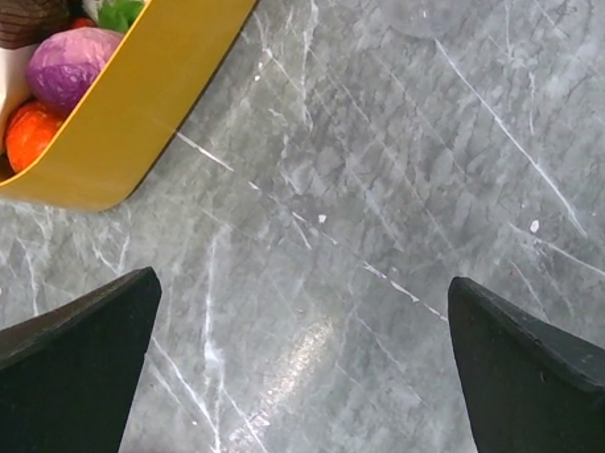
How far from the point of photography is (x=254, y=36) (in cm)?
40.2

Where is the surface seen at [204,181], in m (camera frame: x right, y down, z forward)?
(-0.073, -0.033, 0.387)

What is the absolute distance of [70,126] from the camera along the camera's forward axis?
0.921ft

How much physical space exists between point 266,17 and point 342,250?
0.634 feet

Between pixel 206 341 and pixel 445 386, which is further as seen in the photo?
pixel 206 341

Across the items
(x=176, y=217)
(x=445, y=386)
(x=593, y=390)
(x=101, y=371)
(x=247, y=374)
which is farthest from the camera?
(x=176, y=217)

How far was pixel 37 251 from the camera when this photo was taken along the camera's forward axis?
0.402 metres

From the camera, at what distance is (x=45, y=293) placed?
394 mm

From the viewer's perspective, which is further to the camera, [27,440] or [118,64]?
[118,64]

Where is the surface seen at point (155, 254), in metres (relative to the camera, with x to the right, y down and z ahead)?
(-0.108, 0.020, 0.383)

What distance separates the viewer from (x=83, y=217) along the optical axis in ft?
1.314

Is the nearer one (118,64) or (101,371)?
(101,371)

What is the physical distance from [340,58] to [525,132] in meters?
0.143

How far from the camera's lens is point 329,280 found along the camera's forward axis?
355 mm

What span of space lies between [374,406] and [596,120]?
0.794 feet

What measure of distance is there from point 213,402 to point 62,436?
0.885ft

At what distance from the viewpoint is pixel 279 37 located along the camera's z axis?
39.8cm

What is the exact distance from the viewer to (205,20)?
342 mm

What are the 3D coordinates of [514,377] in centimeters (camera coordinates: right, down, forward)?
(4.3, 3.0, 10.2)

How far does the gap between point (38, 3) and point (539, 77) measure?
0.331 meters

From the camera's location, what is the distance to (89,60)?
0.297 m

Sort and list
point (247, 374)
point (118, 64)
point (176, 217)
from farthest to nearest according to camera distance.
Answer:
point (176, 217)
point (247, 374)
point (118, 64)

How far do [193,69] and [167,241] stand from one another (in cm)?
12.4
